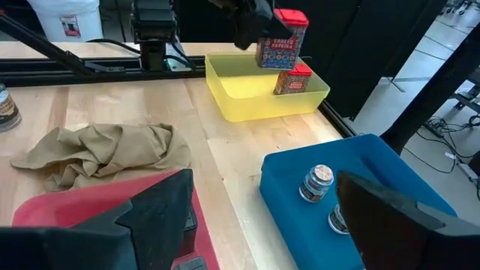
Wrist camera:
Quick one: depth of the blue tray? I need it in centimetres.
I'd estimate 48.4 cm.
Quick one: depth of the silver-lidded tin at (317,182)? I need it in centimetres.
I'd estimate 37.3 cm.
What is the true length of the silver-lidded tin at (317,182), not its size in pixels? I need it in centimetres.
About 6.5 cm, I think.
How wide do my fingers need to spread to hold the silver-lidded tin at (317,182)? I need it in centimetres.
It measures about 4.0 cm.
